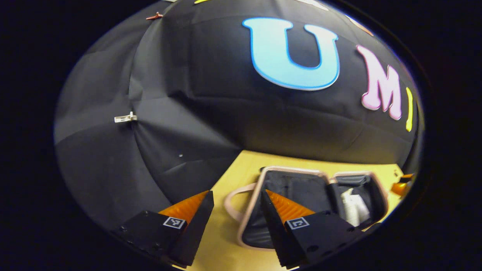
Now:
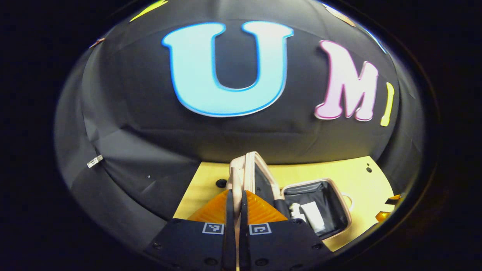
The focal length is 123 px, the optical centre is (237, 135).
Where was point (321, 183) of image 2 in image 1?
[365, 177]
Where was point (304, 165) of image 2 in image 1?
[341, 162]
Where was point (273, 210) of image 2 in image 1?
on the gripper
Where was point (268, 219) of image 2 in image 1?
on the gripper
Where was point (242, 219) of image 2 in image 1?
on the gripper
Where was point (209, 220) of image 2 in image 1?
on the gripper
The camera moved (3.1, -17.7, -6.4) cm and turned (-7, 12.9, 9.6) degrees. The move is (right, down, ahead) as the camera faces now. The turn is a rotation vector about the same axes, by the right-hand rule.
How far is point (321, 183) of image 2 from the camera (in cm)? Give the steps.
Same point in image 1: (365, 177)
Lens distortion: too large to triangulate
Depth by eye ≈ 41.8 cm
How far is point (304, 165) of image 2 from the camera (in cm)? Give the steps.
Same point in image 1: (341, 162)
Lens distortion: too large to triangulate
Depth by eye ≈ 61.1 cm
